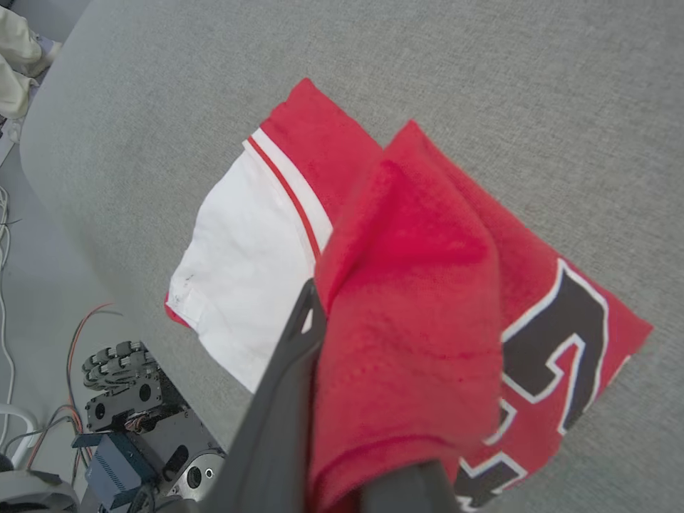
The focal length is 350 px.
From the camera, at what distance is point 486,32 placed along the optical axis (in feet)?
0.671

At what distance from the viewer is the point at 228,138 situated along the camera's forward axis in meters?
0.260

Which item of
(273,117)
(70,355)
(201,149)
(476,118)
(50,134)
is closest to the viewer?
(476,118)

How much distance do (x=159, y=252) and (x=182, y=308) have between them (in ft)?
0.233

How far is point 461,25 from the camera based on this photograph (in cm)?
21.1

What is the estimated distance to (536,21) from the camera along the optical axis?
19.7 centimetres

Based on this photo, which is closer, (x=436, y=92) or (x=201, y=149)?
(x=436, y=92)

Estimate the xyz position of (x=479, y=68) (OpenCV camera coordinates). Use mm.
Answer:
(78, -106, 201)

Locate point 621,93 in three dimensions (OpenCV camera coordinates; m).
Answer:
(0.137, -0.080, 0.174)

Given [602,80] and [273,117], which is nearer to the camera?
[602,80]

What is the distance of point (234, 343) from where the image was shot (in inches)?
8.33

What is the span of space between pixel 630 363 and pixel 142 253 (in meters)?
0.326

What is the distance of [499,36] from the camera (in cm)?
20.2

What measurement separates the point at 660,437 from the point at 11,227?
1.914 m

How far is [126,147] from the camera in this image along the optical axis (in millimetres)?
315

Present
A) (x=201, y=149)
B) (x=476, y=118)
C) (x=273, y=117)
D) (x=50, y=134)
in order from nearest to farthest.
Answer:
(x=476, y=118) → (x=273, y=117) → (x=201, y=149) → (x=50, y=134)

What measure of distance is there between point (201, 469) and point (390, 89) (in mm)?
515

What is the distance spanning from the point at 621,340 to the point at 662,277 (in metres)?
0.034

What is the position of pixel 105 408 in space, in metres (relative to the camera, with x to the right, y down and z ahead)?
(-0.367, 0.237, 0.510)

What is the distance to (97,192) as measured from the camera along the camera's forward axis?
32.9cm

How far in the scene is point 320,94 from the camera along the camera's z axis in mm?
232

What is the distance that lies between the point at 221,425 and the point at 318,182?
0.177 metres

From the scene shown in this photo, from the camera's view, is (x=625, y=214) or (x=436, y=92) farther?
(x=436, y=92)
